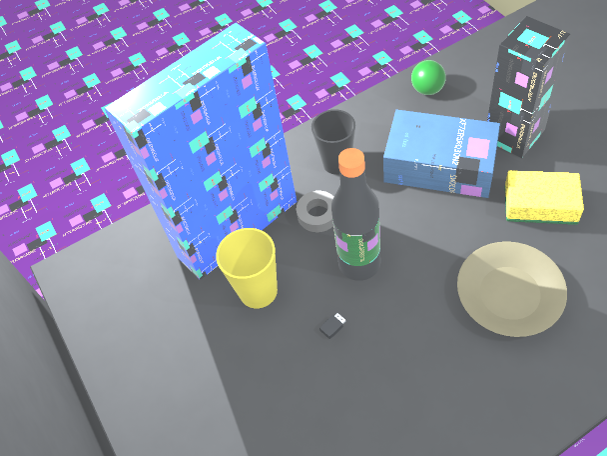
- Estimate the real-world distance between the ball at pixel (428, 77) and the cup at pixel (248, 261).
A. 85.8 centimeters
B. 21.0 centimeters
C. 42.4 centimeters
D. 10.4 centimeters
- C
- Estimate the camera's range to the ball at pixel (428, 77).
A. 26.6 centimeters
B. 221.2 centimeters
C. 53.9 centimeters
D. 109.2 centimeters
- D
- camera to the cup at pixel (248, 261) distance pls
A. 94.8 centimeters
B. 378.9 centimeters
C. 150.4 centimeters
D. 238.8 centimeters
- A
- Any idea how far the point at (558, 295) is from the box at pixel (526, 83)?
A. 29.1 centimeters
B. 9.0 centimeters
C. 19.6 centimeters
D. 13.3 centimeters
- A
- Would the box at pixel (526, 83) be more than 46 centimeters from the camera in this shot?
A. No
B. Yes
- B
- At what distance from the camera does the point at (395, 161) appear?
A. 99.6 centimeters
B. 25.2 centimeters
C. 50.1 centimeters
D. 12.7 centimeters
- A
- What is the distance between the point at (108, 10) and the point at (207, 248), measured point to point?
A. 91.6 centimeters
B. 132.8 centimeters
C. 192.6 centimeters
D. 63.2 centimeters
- C
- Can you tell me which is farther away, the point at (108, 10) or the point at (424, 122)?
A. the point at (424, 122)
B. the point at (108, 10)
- B
